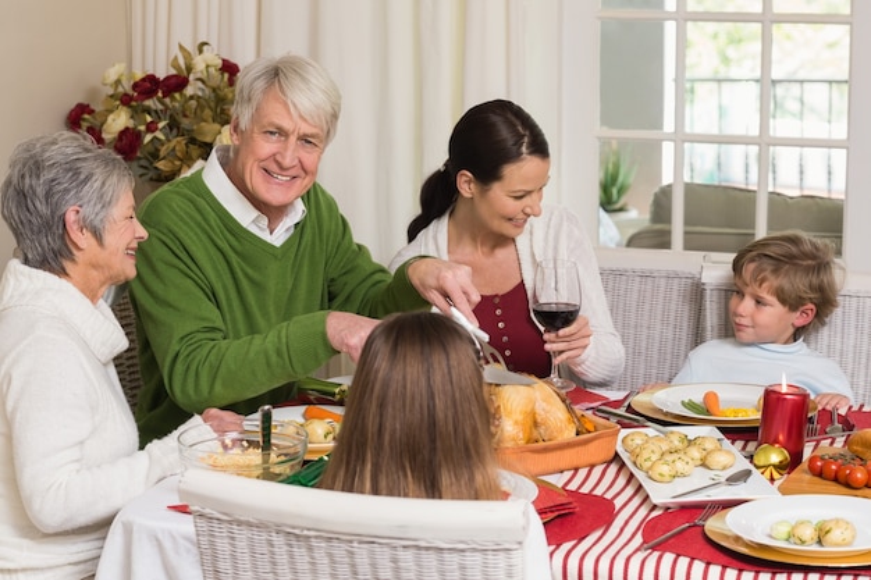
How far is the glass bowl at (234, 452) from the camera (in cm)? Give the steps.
Edges: (180, 460), (307, 447)
Real span ≈ 17.8 cm
Span in the image = √((307 − 180)² + (460 − 447)²) = 128 px
Focal length ≈ 1300 px
Distance from the camera = focal length × real span / span in the image = 1300 × 17.8 / 128 = 180.8 cm
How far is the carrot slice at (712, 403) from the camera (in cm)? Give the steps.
Edges: (709, 390), (714, 416)
Real span ≈ 4.5 cm
Span in the image = √((714 − 709)² + (416 − 390)²) = 26 px
Distance from the camera = focal length × real span / span in the image = 1300 × 4.5 / 26 = 225.0 cm
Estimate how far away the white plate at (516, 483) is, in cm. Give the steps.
Edges: (499, 481), (538, 491)
Real span ≈ 5.2 cm
Span in the image = √((538 − 499)² + (491 − 481)²) = 40 px
Distance from the camera = focal length × real span / span in the image = 1300 × 5.2 / 40 = 169.0 cm
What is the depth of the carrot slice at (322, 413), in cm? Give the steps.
Edges: (303, 412), (342, 415)
Real span ≈ 6.7 cm
Span in the image = √((342 − 303)² + (415 − 412)²) = 39 px
Distance from the camera = focal length × real span / span in the image = 1300 × 6.7 / 39 = 223.3 cm
